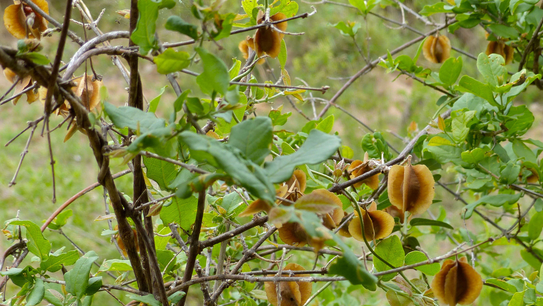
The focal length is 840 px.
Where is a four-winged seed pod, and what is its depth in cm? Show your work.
Location: (457, 283)
Edges: (431, 285), (483, 283)
Apparent size = sqrt((483 - 431)^2 + (285 - 283)^2) = 52 px
Actual size ≈ 3.1 cm
Distance from the camera = focal length * actual size / apparent size = 840 * 3.1 / 52 = 50.1 cm
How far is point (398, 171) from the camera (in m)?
0.484
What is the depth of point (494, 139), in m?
0.586
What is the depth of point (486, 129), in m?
0.580
